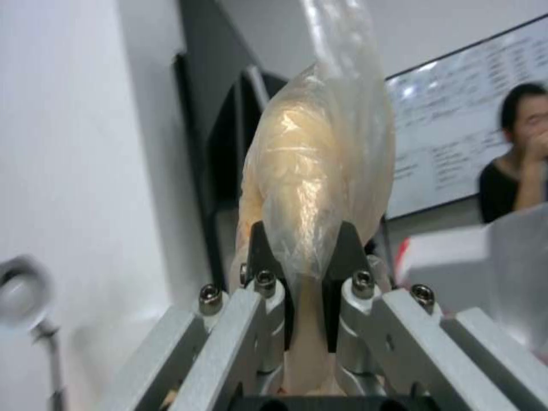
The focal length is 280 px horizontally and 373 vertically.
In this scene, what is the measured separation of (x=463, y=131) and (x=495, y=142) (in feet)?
0.784

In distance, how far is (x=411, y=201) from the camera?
228.5 centimetres

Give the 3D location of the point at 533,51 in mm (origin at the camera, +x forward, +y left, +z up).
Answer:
(2055, -1928, 884)

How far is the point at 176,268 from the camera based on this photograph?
0.853 meters

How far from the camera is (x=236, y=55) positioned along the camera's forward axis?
4.085 ft

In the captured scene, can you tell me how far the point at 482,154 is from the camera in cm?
214.9

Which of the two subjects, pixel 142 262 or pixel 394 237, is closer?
pixel 142 262

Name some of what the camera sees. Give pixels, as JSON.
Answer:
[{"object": "plastic-wrapped bun", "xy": [317, 170]}]

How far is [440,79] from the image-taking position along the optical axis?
219.5 cm

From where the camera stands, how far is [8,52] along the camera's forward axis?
85.3 centimetres

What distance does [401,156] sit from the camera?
229.4 centimetres

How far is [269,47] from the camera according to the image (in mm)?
2593

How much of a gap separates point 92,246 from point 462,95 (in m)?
2.541

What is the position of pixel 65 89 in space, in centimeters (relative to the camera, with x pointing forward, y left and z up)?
(81.8, 63.1, 26.6)

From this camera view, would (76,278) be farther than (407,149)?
No

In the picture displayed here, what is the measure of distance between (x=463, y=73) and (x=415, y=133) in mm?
482

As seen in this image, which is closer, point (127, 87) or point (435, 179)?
point (127, 87)

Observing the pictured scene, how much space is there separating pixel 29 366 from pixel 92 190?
531 millimetres
